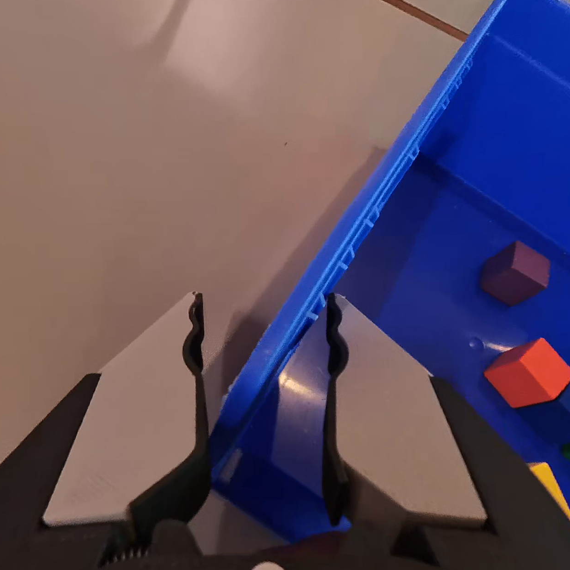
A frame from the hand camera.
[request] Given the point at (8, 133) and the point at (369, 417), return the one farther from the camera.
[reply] the point at (8, 133)
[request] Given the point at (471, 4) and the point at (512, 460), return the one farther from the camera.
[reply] the point at (471, 4)
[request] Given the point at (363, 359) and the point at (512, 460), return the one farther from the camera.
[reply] the point at (363, 359)
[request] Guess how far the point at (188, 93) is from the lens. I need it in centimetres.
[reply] roughly 26.1 cm
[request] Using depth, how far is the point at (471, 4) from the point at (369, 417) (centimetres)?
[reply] roughly 54.4 cm
